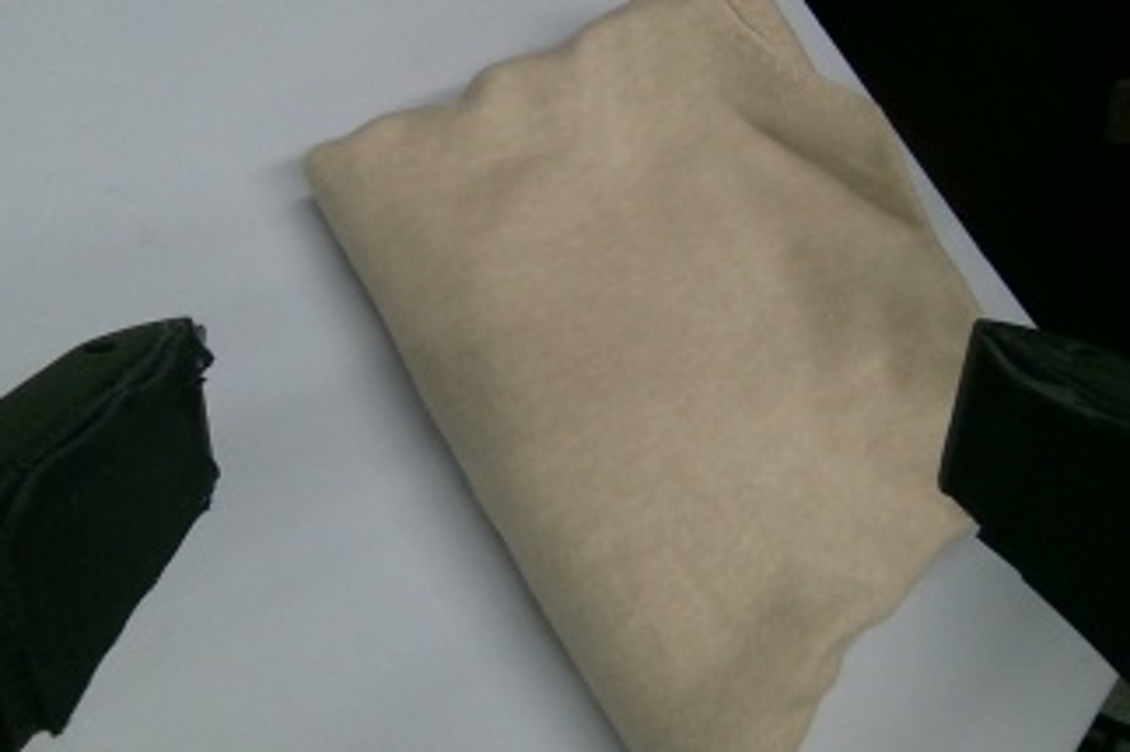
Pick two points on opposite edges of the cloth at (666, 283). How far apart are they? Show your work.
True size ≈ 22.3 cm
Edge pixels: (543, 54), (855, 633)
Apparent size = √((855 - 543)² + (633 - 54)²) = 658 px
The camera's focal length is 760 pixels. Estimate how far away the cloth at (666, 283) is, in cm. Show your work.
Distance = focal length × true size / apparent size = 760 × 22.3 / 658 = 25.8 cm
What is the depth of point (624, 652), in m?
0.22
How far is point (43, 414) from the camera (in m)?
0.07
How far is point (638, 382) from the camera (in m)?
0.24
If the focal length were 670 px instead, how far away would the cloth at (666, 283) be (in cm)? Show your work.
Distance = focal length × true size / apparent size = 670 × 22.3 / 658 = 22.7 cm
